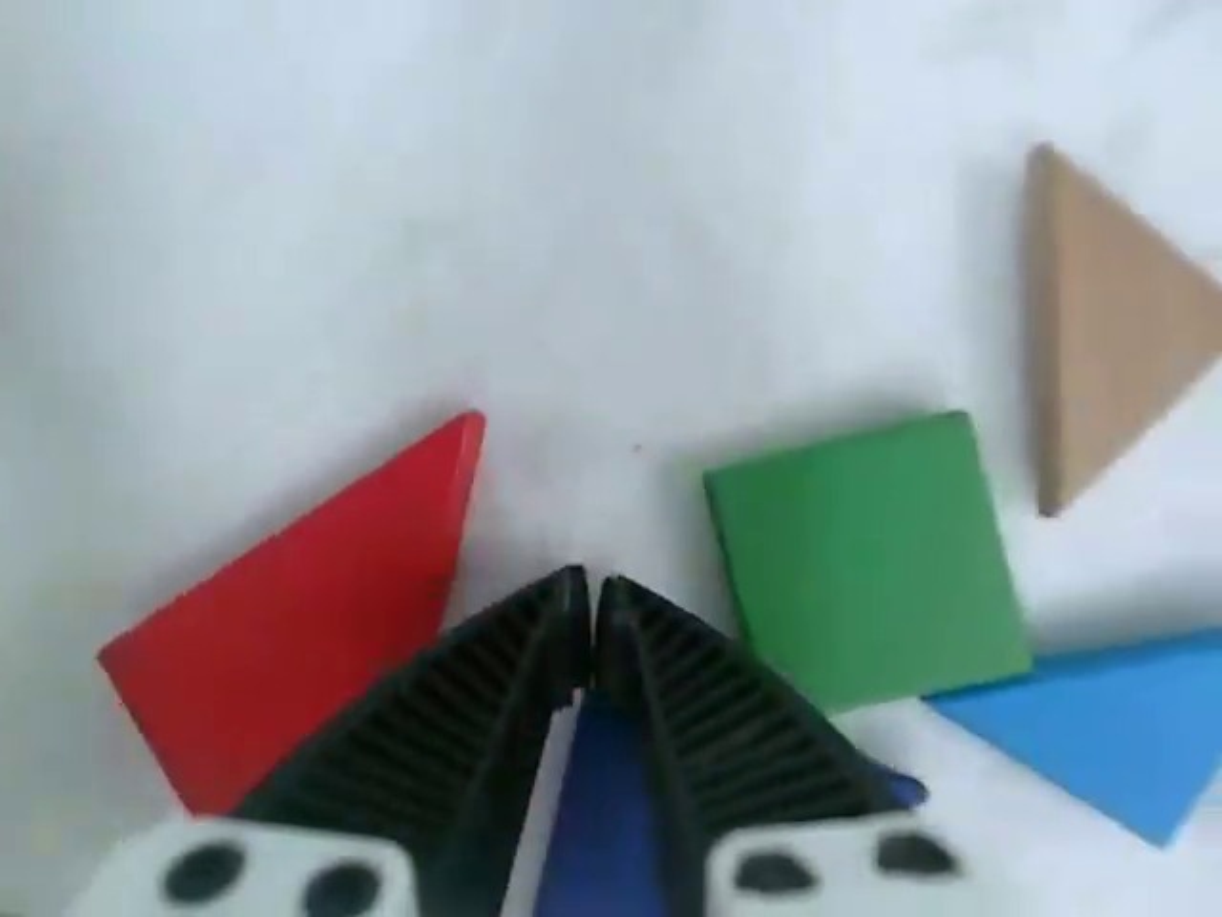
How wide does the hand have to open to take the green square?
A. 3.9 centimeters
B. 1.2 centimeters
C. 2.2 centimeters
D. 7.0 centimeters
A. 3.9 centimeters
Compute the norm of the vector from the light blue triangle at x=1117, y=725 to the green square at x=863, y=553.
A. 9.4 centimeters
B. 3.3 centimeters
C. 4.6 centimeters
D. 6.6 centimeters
C. 4.6 centimeters
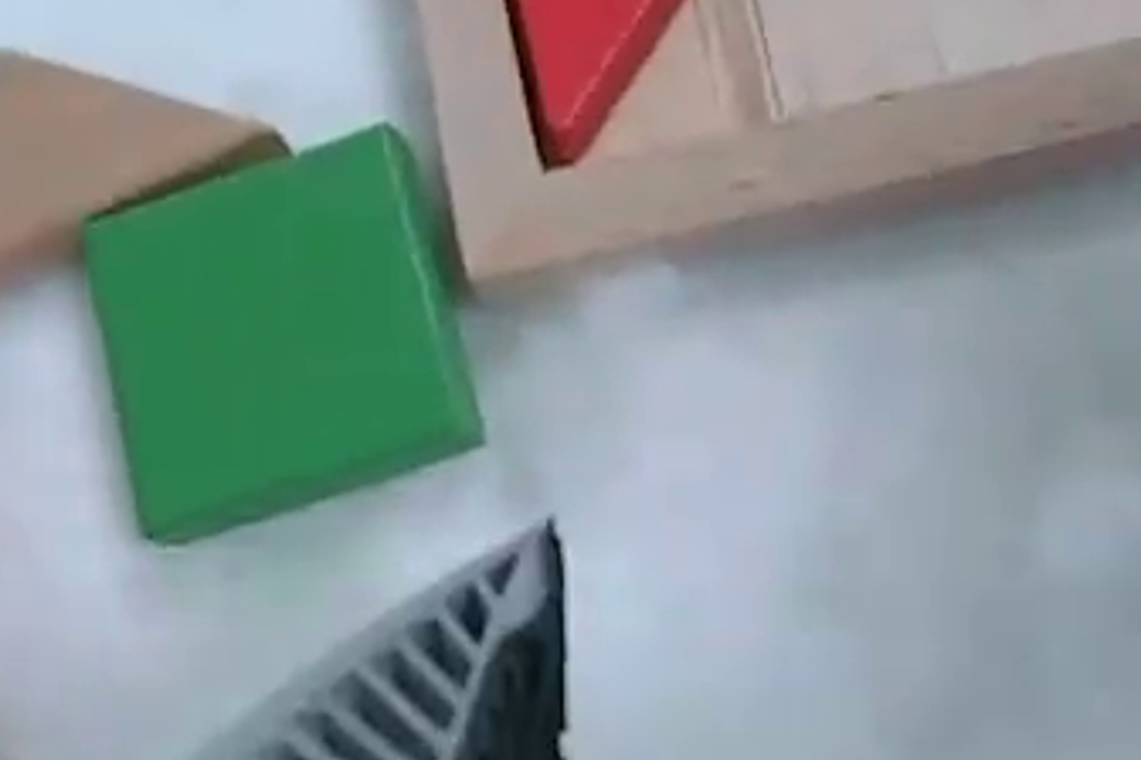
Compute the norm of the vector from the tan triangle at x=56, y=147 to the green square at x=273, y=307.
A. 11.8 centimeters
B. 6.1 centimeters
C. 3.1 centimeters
C. 3.1 centimeters
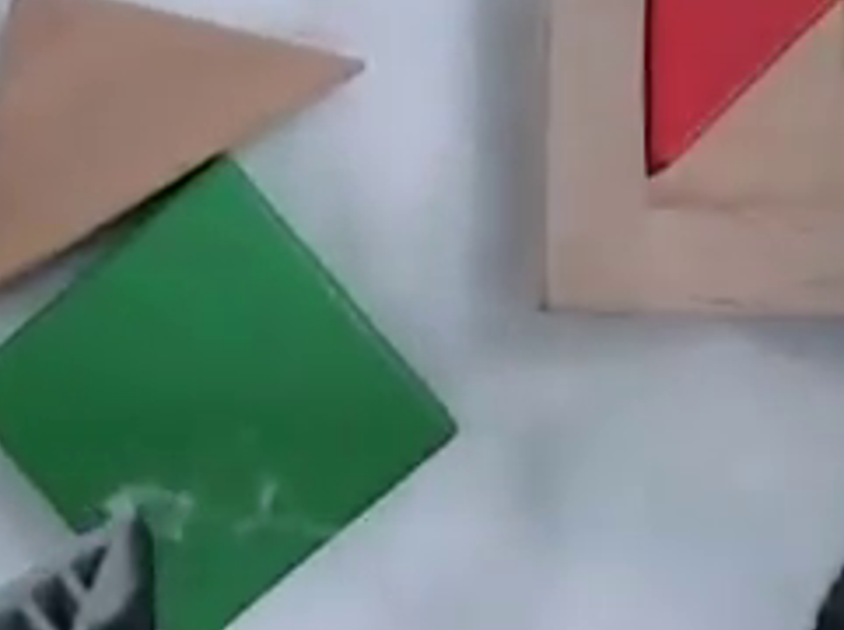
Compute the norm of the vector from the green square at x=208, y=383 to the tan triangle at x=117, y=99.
2.8 centimeters
